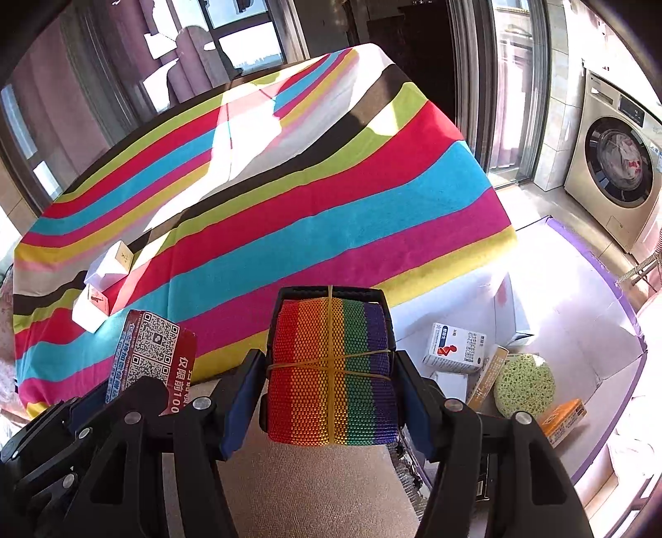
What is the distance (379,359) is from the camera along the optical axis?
0.100 metres

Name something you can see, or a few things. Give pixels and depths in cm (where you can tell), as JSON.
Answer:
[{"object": "rainbow strap roll", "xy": [332, 373], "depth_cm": 9.5}, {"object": "orange box", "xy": [562, 418]}, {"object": "green sponge", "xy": [524, 385], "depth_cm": 19.3}, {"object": "white medicine box", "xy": [456, 346], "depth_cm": 24.5}, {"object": "washing machine", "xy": [616, 166]}]

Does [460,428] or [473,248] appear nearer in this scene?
[460,428]

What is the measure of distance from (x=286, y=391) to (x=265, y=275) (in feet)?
0.449

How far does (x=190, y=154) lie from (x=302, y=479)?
0.547 m

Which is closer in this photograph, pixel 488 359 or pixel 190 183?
pixel 488 359

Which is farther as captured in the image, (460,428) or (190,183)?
(190,183)

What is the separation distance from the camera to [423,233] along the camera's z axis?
0.205 meters

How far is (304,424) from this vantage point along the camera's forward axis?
0.083 m

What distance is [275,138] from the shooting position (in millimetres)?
369

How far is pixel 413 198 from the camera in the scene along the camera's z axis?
0.769 ft

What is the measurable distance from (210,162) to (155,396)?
1.431 ft

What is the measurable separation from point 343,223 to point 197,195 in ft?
0.871

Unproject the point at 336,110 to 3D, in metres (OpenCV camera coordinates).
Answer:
(0.015, -0.254, 0.305)

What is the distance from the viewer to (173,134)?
420 millimetres

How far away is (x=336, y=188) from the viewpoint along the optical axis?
26.8 centimetres

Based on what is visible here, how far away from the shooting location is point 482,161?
34.16 inches

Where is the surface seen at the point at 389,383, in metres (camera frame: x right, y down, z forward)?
(0.025, 0.039, 0.094)
